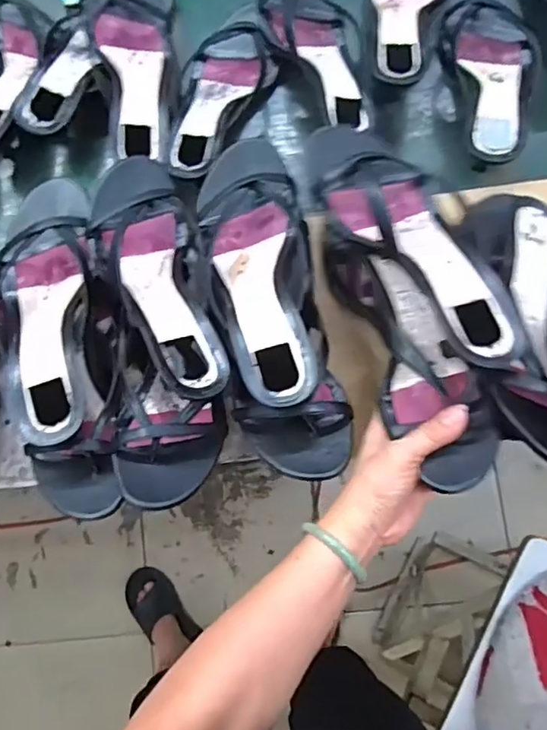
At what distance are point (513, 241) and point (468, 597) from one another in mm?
970

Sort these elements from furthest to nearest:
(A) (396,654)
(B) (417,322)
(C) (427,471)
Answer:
(A) (396,654)
(B) (417,322)
(C) (427,471)

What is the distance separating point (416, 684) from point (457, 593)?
0.313 metres

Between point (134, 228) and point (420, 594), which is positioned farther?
point (420, 594)

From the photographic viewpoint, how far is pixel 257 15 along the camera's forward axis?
654 mm

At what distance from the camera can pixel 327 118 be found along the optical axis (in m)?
0.594

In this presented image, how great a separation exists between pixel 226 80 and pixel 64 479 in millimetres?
464

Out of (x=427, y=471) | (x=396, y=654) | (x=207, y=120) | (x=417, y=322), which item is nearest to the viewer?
(x=427, y=471)

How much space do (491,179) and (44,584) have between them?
120.8 centimetres

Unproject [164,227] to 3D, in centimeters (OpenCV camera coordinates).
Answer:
(-10.2, -12.7, 54.9)

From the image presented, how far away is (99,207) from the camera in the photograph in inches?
20.58

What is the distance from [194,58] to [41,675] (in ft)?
4.113

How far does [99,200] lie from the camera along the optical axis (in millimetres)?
527

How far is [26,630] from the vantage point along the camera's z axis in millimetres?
1274

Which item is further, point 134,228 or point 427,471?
point 134,228

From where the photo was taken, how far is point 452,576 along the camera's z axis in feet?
4.124

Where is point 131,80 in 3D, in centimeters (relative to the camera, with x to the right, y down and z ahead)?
(-15.0, -29.9, 63.0)

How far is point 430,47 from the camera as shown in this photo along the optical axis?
676 mm

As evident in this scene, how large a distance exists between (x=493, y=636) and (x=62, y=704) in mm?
988

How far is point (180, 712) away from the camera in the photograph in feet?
1.118

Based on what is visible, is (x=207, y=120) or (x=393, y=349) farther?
(x=207, y=120)

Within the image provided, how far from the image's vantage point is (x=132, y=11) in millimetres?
630

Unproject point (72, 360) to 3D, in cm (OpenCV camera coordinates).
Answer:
(-16.6, -0.4, 47.7)
